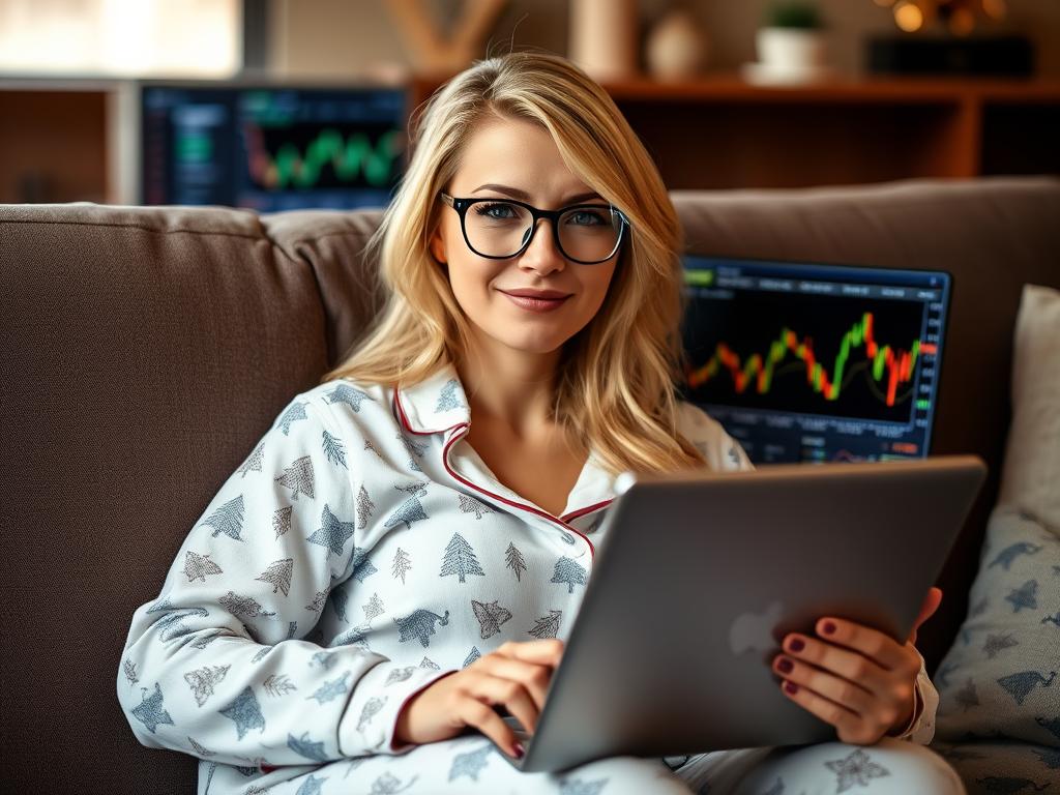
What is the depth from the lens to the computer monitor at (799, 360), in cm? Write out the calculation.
Edges: (684, 360), (942, 360)
Real span across the line of sight ≈ 33.4 cm
Span in pixels = 942 - 684 = 258 px
Focal length ≈ 1280 px
Depth = focal length × real span / span in pixels = 1280 × 33.4 / 258 = 165.7 cm
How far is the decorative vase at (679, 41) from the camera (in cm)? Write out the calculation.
Edges: (676, 10), (676, 81)
Real span across the line of sight ≈ 19.0 cm
Span in pixels = 81 - 10 = 71 px
Depth = focal length × real span / span in pixels = 1280 × 19.0 / 71 = 342.5 cm
